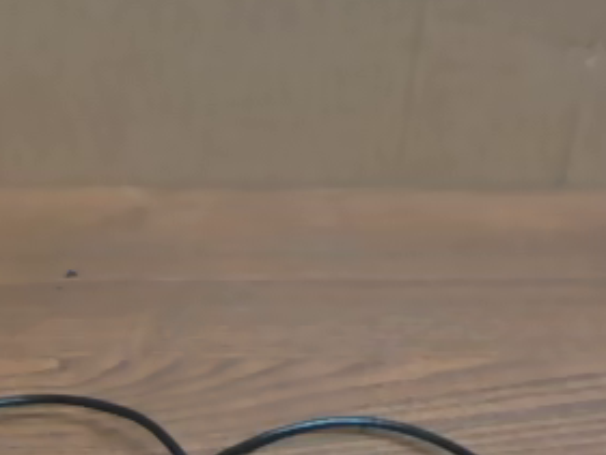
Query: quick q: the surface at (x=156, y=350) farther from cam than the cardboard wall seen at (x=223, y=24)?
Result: no
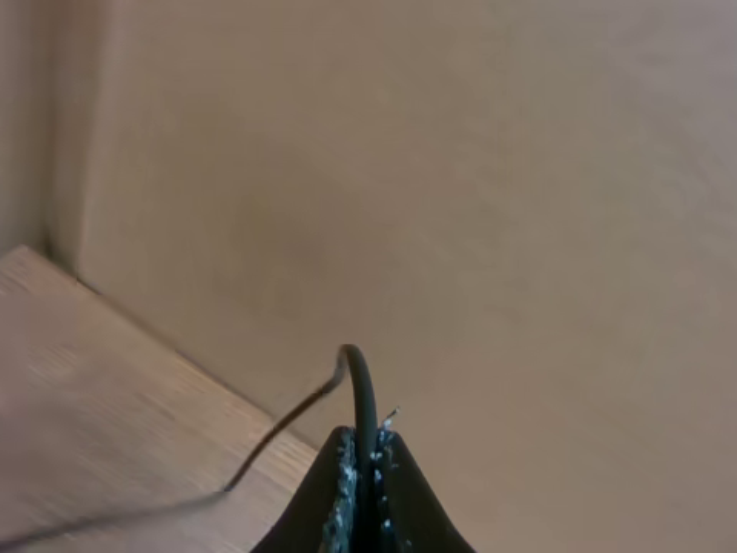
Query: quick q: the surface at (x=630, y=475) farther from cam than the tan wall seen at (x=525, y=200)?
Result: yes
